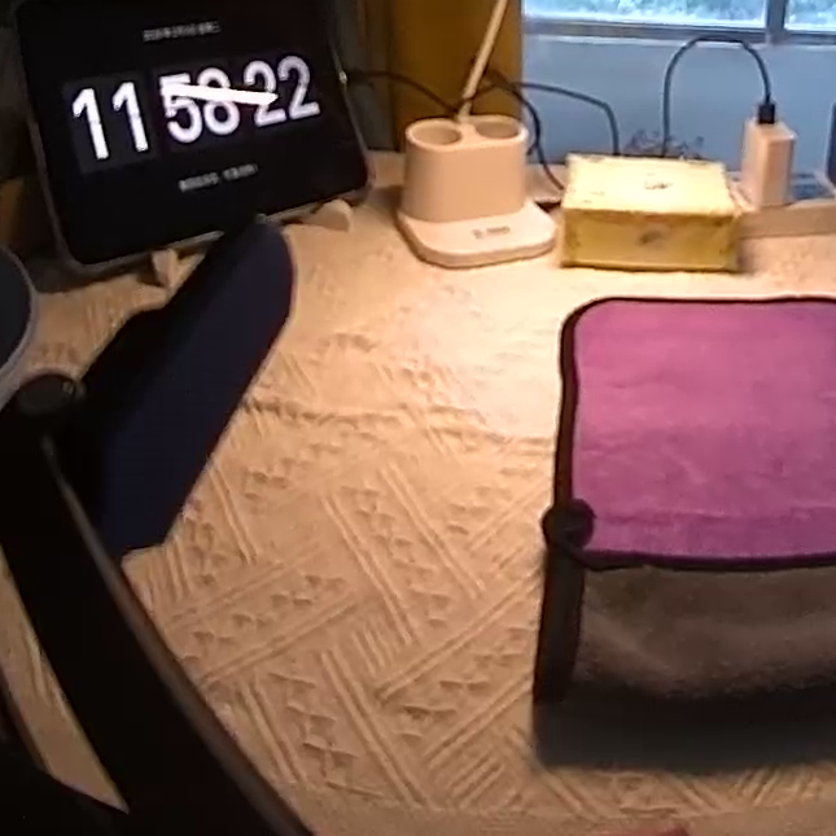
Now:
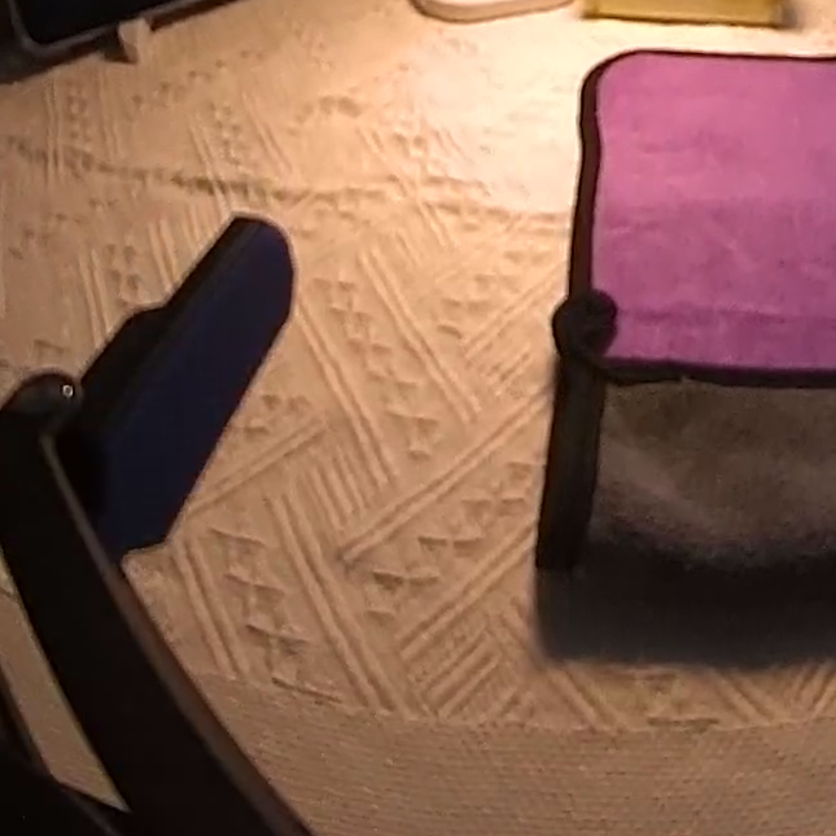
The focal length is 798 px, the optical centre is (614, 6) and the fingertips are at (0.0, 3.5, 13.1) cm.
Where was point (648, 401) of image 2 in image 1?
[617, 582]
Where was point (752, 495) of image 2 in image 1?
[697, 649]
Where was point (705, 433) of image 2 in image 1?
[662, 605]
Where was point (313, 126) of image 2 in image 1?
[331, 358]
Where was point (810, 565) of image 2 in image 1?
[744, 697]
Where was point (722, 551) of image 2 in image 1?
[675, 687]
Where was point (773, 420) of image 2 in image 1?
[715, 595]
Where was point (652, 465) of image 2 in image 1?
[621, 628]
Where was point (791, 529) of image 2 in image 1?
[728, 671]
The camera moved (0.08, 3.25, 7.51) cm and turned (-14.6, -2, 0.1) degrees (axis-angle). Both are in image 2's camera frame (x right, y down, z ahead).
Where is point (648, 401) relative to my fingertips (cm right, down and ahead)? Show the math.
Match in image 1: (617, 582)
Lens distortion: too large to triangulate
Depth by eye ≈ 21.7 cm
Right of the camera ≈ 1.0 cm
Down from the camera ≈ 11.8 cm
Offset = (right, down, depth) - fingertips = (1.0, 11.8, 21.7) - (0.0, 3.5, 13.1) = (1.0, 8.3, 8.6) cm
Between the fingers? no
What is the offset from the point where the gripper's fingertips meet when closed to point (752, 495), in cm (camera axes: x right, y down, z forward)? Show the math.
Match in image 1: (697, 649)
Lens distortion: too large to triangulate
Depth by eye ≈ 18.3 cm
Right of the camera ≈ 3.7 cm
Down from the camera ≈ 13.2 cm
Offset = (right, down, depth) - fingertips = (3.7, 13.2, 18.3) - (0.0, 3.5, 13.1) = (3.7, 9.7, 5.2) cm
Between the fingers? no
